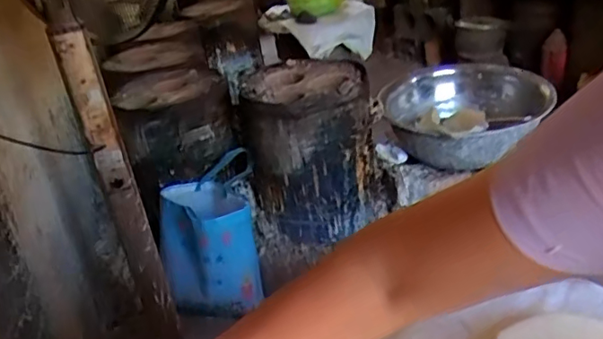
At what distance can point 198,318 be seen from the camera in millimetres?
1608

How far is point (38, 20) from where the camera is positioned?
1.220 m

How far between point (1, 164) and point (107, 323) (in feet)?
2.141

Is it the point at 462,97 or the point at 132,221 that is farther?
the point at 462,97

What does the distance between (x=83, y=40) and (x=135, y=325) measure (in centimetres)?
90.4

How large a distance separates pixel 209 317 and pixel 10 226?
688mm

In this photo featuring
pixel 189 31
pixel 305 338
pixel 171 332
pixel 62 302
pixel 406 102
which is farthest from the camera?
pixel 189 31

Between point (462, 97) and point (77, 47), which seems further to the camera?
point (462, 97)

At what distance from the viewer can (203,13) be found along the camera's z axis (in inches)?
95.20

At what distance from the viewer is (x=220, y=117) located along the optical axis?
5.307 ft

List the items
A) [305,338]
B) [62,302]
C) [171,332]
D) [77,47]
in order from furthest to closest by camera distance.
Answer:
[171,332]
[62,302]
[77,47]
[305,338]

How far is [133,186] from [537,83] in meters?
1.300

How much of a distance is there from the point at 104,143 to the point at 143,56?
88.4 centimetres

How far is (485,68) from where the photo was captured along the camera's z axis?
2.000m

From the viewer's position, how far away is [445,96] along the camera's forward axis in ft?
6.624

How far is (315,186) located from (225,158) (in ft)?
0.908

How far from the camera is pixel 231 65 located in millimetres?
2552

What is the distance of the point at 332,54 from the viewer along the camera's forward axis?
111.31 inches

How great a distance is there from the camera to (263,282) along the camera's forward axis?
161.2 cm

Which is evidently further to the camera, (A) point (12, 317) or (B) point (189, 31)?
(B) point (189, 31)

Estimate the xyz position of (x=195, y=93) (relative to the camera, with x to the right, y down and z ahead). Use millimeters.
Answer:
(-318, -227, 1661)

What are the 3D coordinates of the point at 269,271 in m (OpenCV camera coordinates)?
(-0.094, 0.302, 1.646)

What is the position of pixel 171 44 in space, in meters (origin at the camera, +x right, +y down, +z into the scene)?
(-0.485, -0.468, 2.080)
